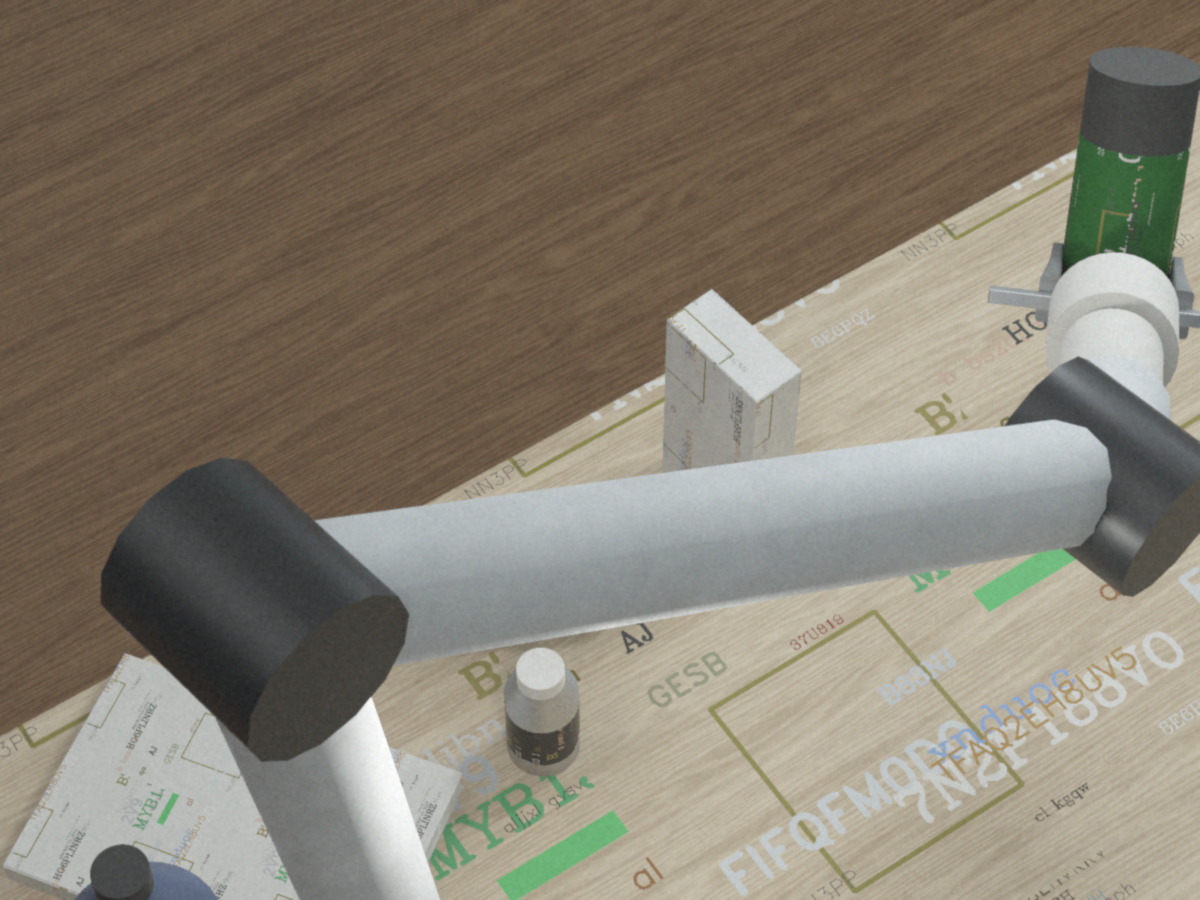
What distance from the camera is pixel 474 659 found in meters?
1.770

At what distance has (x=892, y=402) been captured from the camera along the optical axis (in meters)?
1.890

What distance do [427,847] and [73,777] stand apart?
0.763ft

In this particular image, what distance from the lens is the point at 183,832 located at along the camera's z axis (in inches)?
66.04

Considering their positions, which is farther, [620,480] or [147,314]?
[147,314]

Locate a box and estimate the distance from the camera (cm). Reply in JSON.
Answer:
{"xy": [725, 390], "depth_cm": 169.4}

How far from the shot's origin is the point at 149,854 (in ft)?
5.475

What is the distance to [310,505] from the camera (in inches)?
111.76

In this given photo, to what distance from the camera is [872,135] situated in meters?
3.136

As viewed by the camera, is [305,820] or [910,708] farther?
[910,708]

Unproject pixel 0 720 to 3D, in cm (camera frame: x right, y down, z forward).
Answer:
(-60.4, 27.2, 269.0)

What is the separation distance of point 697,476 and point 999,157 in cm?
208.1

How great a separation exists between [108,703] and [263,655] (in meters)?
0.806

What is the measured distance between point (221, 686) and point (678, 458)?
34.33 inches

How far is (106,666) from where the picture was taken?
272.6cm

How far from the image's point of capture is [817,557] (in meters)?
1.126

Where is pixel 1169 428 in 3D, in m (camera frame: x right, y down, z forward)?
(0.264, -0.010, 1.239)

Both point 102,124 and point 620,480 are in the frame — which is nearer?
point 620,480
